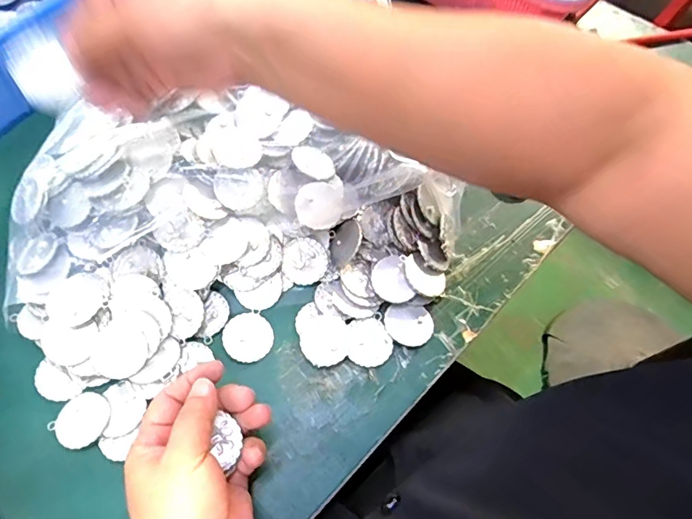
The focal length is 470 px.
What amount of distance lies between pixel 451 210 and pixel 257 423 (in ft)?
0.75

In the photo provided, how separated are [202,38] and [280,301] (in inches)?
7.86

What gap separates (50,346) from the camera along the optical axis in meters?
0.32

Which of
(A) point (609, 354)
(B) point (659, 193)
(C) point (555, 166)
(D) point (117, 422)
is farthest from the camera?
(A) point (609, 354)

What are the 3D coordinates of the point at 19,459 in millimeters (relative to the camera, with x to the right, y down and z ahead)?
(-218, 134, 299)

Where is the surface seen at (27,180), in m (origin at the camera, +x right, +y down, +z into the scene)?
(-0.240, -0.059, 0.337)

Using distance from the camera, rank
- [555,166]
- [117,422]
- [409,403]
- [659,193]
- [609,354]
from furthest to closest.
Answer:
[609,354], [409,403], [117,422], [555,166], [659,193]

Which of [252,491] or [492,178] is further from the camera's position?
[252,491]

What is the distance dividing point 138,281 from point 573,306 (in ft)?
3.30

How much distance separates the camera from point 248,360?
1.138 ft

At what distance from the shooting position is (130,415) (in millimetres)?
313

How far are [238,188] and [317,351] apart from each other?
0.452 feet

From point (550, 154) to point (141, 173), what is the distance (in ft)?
0.88

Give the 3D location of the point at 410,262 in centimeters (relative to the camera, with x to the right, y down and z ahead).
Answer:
(4.9, 0.3, 37.6)

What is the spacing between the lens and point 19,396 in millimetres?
317

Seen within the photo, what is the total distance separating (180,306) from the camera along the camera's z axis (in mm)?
348

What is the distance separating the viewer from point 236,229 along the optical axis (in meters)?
0.36

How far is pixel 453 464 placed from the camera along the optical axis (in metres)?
0.24

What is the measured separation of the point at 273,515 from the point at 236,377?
94 mm

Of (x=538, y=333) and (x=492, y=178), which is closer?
(x=492, y=178)

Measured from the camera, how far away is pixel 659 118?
0.23 meters

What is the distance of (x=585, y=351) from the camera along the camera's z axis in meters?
1.13
